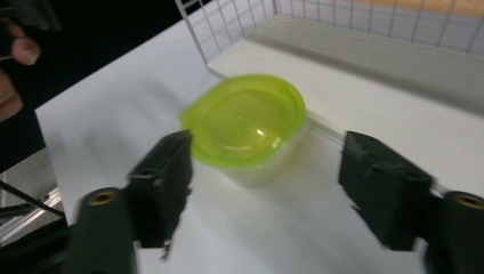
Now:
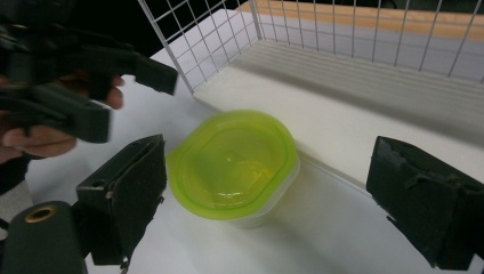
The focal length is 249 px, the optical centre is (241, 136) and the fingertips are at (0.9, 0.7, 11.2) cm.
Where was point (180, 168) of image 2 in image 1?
[193, 123]
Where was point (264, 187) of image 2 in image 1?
[270, 144]
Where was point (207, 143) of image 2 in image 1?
[220, 103]
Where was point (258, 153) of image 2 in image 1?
[268, 114]
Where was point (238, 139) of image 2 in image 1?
[249, 101]
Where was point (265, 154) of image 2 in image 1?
[274, 115]
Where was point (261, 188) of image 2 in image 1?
[268, 145]
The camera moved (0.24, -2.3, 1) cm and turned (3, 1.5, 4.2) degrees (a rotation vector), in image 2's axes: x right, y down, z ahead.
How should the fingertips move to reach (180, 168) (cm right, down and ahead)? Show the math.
In image 1: (193, 123)
Lens distortion: small
With the camera's turn undone = (193, 123) rotated by (-3, -1.5, -4.2) degrees = (186, 140)
Shift in y = 140 − 168 = -28 px
Pixels from centre = 140 − 136 = 4 px
Depth = (focal length × move down − pixels from centre × move ahead) ÷ shift = (249 × (-2.3) − 4 × 1) ÷ (-28) = (-572.7 − 4) ÷ (-28) = -576.7 ÷ (-28) = 20.6 cm
Right of the camera = (x − centre x) × depth ÷ focal length = (180 − 241) × 20.6 ÷ 249 = -5.0 cm
Down from the camera = (y − centre y) × depth ÷ focal length = (168 − 136) × 20.6 ÷ 249 = 2.6 cm
From the fingertips = (right, down, depth) − fingertips = (-5.0, 2.6, 20.6) − (0.9, 0.7, 11.2) = (-5.9, 1.9, 9.4) cm
If I closed now, would that point be between the fingertips? no
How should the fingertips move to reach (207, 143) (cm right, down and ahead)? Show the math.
In image 1: (220, 103)
Lens distortion: small
With the camera's turn undone = (220, 103) rotated by (-3, -1.5, -4.2) degrees = (212, 118)
Shift in y = 118 − 143 = -25 px
Pixels from centre = 118 − 136 = -18 px
Depth = (focal length × move down − pixels from centre × move ahead) ÷ shift = (249 × (-2.3) − (-18) × 1) ÷ (-25) = (-572.7 − (-18)) ÷ (-25) = -554.7 ÷ (-25) = 22.2 cm
Right of the camera = (x − centre x) × depth ÷ focal length = (207 − 241) × 22.2 ÷ 249 = -3.0 cm
Down from the camera = (y − centre y) × depth ÷ focal length = (143 − 136) × 22.2 ÷ 249 = 0.6 cm
From the fingertips = (right, down, depth) − fingertips = (-3.0, 0.6, 22.2) − (0.9, 0.7, 11.2) = (-3.9, -0.1, 11.0) cm
If I closed now, would that point be between the fingertips? no
